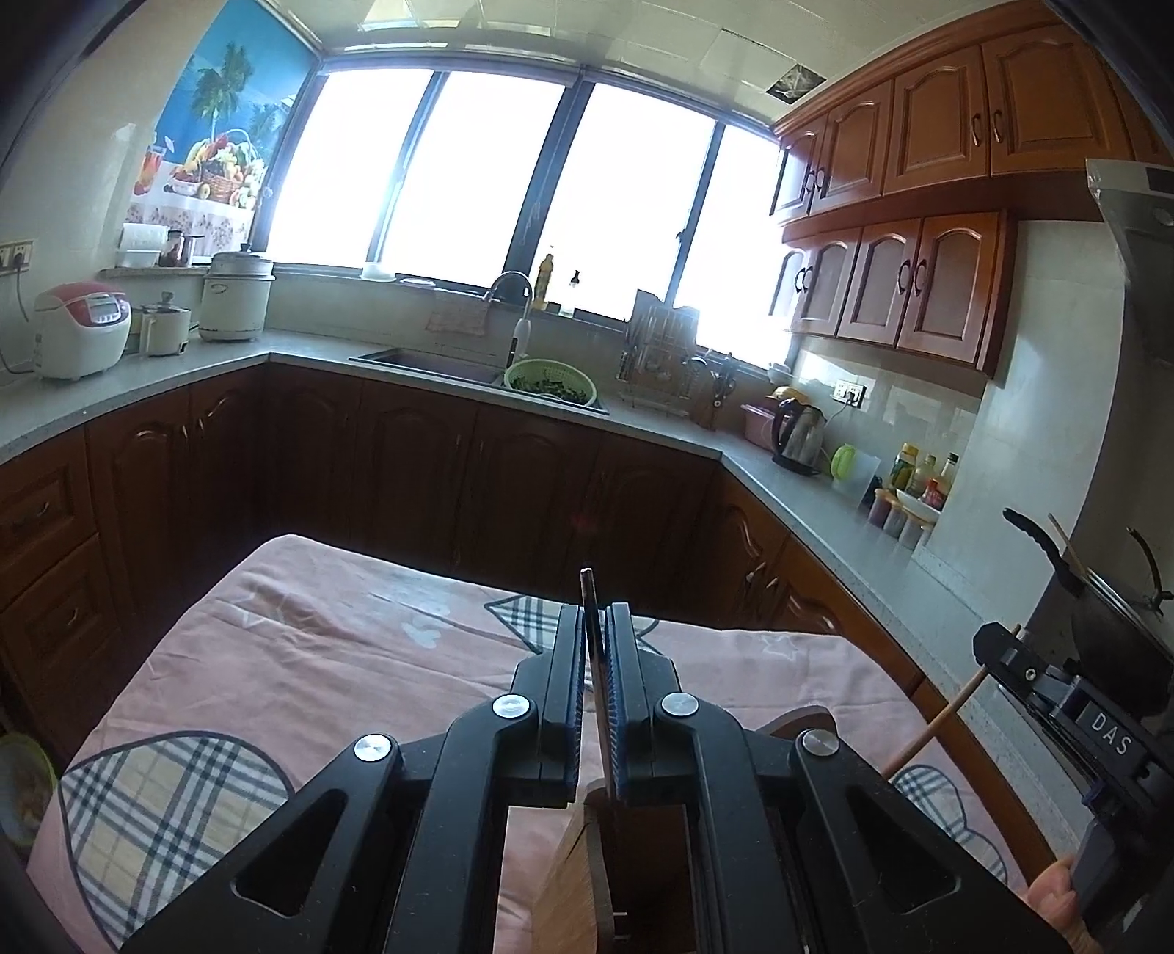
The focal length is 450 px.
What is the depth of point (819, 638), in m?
0.545
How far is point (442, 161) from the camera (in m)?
1.501
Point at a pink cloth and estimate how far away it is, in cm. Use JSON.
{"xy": [316, 661], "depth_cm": 29.6}
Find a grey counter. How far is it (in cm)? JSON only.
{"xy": [661, 426], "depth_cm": 139.7}
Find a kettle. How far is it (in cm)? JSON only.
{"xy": [800, 434], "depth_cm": 137.3}
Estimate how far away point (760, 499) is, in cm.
104.8
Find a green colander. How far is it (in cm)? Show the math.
Location: (551, 382)
Endpoints: (507, 369), (597, 390)
Span in the image = sqrt((597 - 507)^2 + (390 - 369)^2) = 92 px
Physical span ≈ 31.4 cm
Depth = focal length * physical span / span in the image = 450 * 31.4 / 92 = 153.6 cm
